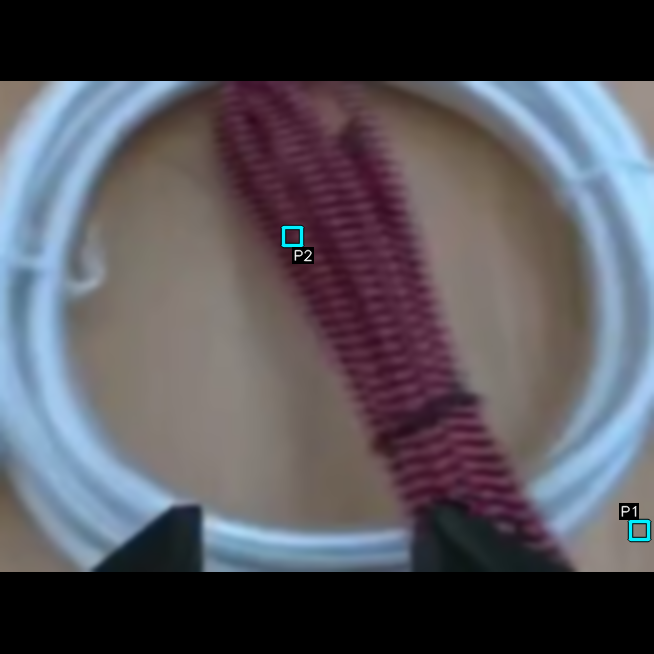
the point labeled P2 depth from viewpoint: 156 millimeters.
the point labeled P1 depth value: 171 millimeters.
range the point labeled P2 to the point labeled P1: 87 millimeters.
